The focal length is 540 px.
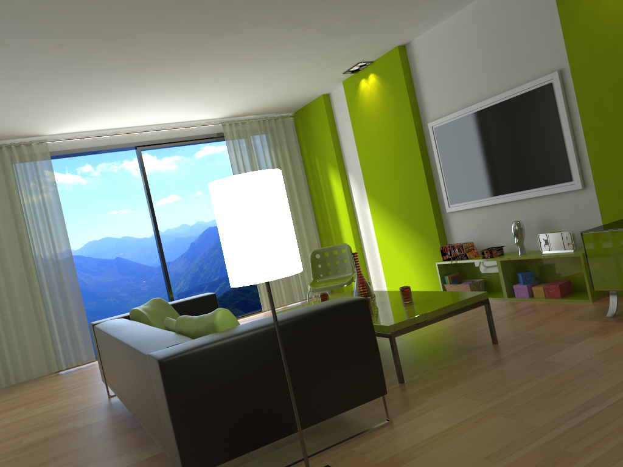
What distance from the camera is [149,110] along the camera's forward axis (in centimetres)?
600

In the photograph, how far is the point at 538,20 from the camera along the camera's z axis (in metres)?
4.26

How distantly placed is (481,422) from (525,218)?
2.80m

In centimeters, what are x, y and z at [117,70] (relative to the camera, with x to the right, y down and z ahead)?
(-164, -138, 454)

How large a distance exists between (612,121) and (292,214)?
441cm

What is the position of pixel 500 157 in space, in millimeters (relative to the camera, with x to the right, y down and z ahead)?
(1684, -675, 4810)

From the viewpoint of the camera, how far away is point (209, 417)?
2.16 m

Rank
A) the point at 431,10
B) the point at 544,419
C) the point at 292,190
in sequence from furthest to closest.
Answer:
the point at 292,190
the point at 431,10
the point at 544,419

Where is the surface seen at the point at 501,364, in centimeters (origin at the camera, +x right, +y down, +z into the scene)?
(109, 75, 309)

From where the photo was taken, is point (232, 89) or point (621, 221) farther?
point (232, 89)

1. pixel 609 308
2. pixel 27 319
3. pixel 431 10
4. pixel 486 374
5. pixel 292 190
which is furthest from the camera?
pixel 292 190

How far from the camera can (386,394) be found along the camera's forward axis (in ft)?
8.50

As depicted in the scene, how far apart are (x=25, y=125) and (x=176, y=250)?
7.51m

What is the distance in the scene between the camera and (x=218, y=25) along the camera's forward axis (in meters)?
4.08

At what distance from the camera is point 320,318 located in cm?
244

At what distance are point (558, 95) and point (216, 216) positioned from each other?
3.33 m

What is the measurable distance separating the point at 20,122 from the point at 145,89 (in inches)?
53.2

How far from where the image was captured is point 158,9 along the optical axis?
3597 mm

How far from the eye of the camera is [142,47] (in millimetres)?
4181

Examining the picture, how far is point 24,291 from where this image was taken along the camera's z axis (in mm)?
5869

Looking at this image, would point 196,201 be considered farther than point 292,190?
Yes

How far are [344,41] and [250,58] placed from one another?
0.90 metres
